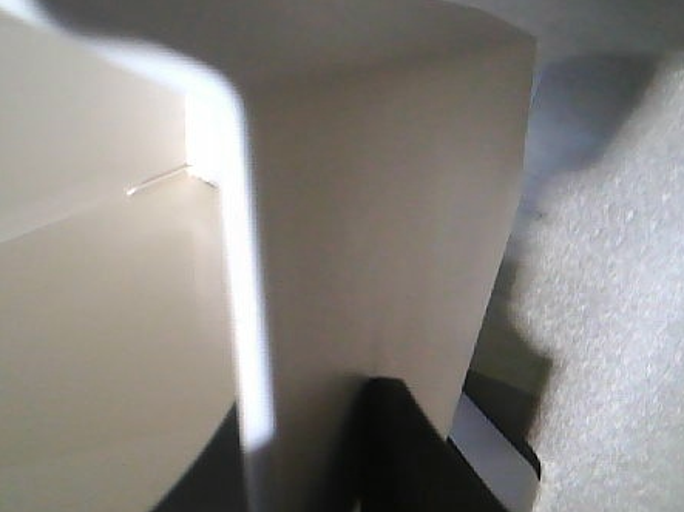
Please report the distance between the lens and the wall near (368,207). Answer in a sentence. Seen from the camera, the wall near (368,207) lies at a depth of 0.129 m.
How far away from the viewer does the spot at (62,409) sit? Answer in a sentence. The distance between the camera and the spot at (62,409) comes out to 0.328 m.
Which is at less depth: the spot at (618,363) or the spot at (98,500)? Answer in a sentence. Measured from the camera, the closer of the spot at (618,363) and the spot at (98,500) is the spot at (98,500).
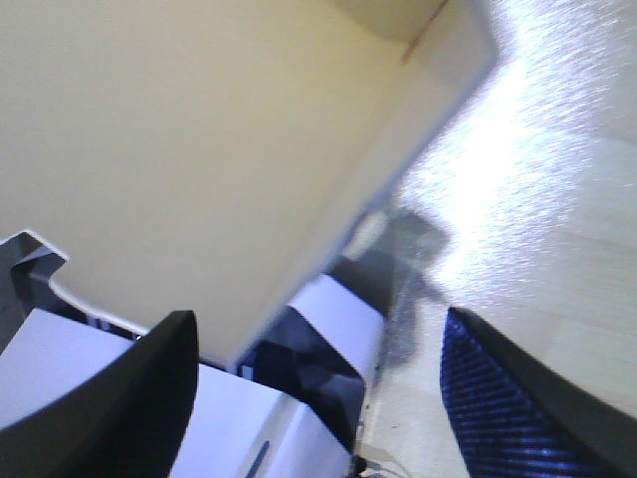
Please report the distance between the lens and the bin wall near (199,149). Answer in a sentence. Seen from the camera, the bin wall near (199,149) lies at a depth of 0.368 m.
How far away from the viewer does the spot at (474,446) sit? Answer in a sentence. The distance between the camera and the spot at (474,446) comes out to 0.101 m.
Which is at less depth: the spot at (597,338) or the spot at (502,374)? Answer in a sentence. Measured from the camera, the closer of the spot at (597,338) and the spot at (502,374) is the spot at (502,374).
